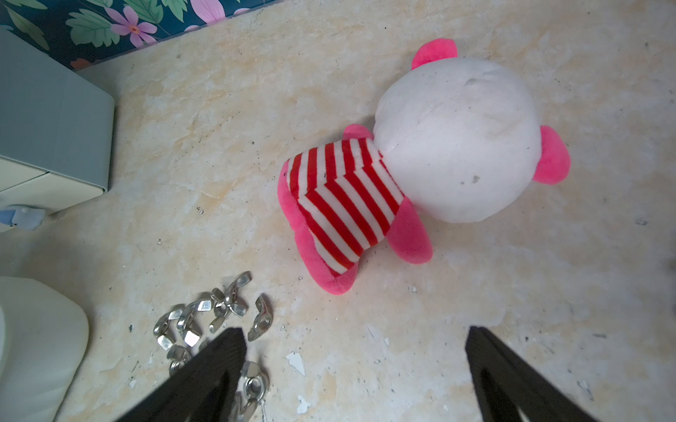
- TCP lateral offset to the plush toy at pixel (458, 148): right: 65 mm
- forward end effector travel left to the plush toy at pixel (458, 148): 76 mm
- the plush toy at pixel (458, 148) vert. offset from the gripper's centerline, wrist cam: up: 54 mm
